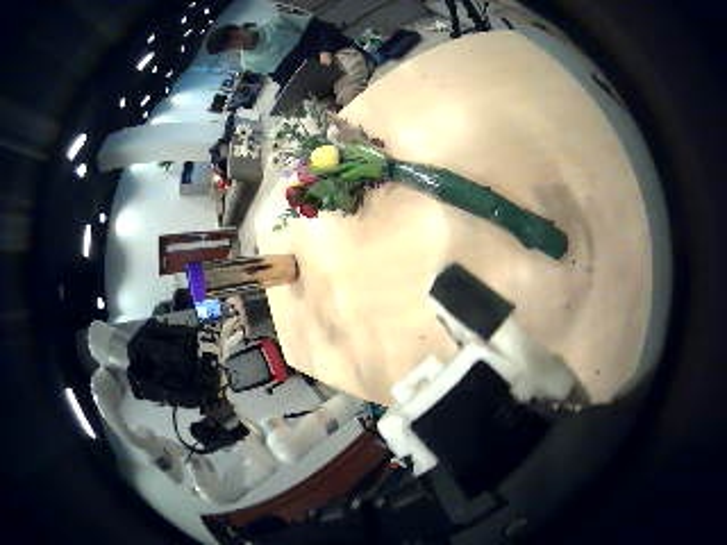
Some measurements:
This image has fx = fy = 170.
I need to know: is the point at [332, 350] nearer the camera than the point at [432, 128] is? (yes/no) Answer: no
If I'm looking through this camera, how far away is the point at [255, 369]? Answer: 147.4cm
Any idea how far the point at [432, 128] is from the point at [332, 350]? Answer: 57.9cm
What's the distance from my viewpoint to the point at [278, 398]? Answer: 161.8cm
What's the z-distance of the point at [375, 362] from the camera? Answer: 37.2cm
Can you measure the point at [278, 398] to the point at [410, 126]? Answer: 250.1cm
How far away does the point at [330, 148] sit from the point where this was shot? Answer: 22.7cm
